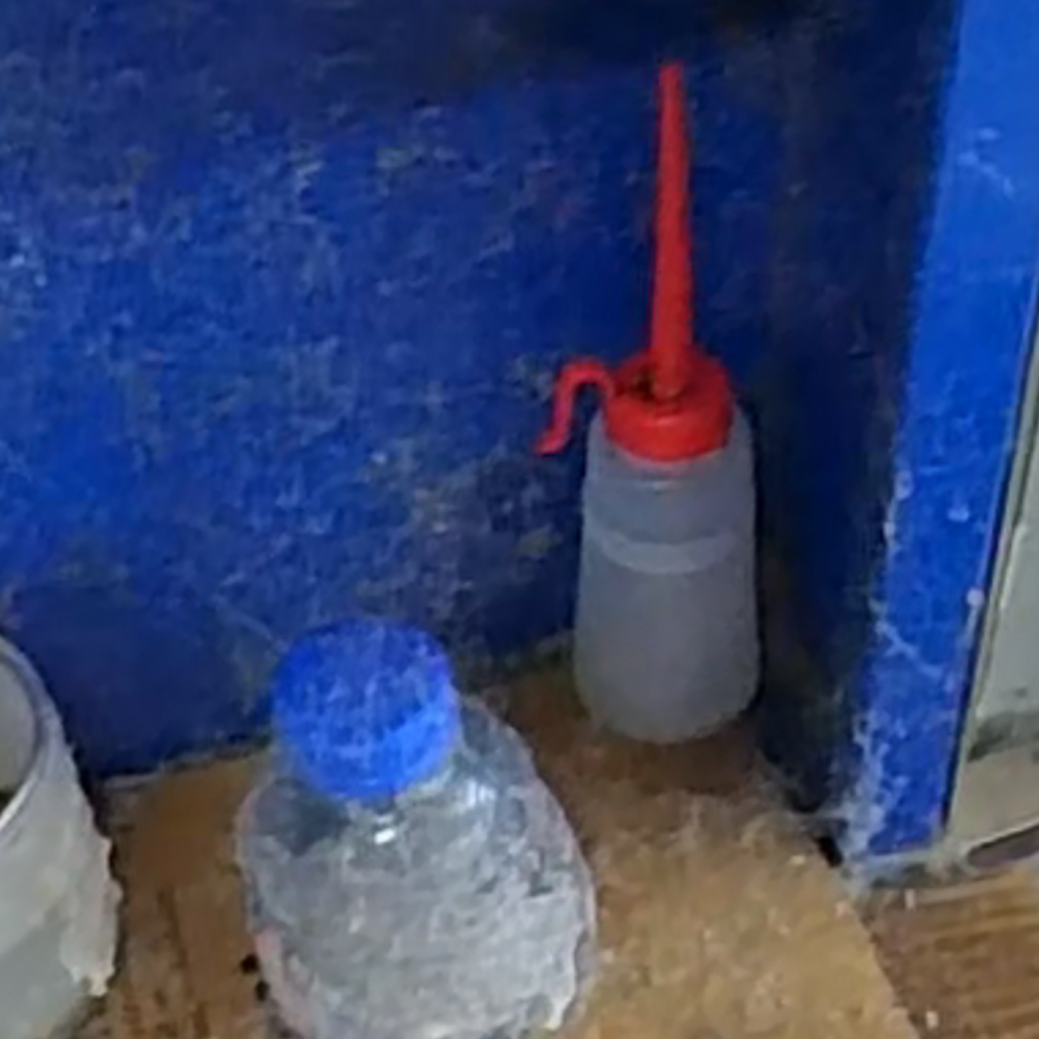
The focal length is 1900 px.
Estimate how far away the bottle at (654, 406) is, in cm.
48.8
